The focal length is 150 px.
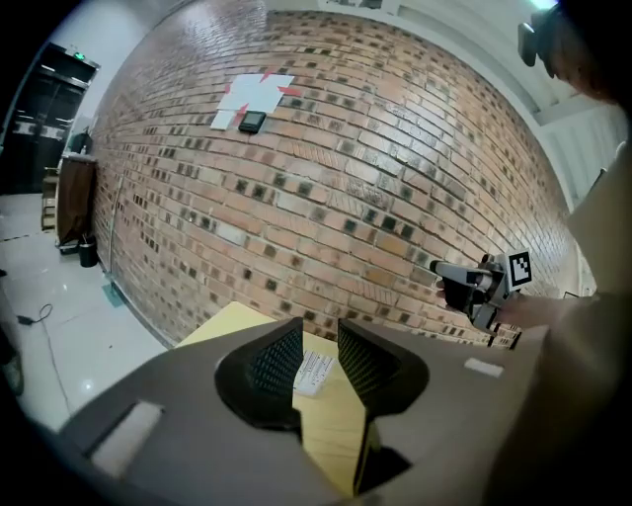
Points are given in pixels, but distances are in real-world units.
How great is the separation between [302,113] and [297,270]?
57.2 centimetres

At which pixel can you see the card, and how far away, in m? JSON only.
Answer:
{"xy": [315, 373], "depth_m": 0.301}

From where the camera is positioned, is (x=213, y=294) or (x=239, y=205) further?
(x=213, y=294)

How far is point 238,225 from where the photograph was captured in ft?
1.652

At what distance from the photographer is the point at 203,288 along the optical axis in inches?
22.03

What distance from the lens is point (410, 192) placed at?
44.4 cm

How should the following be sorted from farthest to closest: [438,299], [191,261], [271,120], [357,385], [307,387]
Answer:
[191,261]
[438,299]
[271,120]
[307,387]
[357,385]

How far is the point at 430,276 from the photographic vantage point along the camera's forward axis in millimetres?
486

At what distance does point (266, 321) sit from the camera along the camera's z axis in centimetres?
51.9

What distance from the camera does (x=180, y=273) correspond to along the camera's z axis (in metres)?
0.560

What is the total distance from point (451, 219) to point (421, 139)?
1.055 ft

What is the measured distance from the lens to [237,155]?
0.460m

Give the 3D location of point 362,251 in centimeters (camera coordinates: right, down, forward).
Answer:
(15.5, 0.6, 48.9)

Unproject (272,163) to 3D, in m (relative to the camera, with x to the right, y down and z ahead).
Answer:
(-0.156, -0.298, 0.459)

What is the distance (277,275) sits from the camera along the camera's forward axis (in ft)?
1.716

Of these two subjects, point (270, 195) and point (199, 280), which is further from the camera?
point (199, 280)

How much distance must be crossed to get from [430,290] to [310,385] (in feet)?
1.761

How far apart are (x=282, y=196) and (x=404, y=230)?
431 millimetres
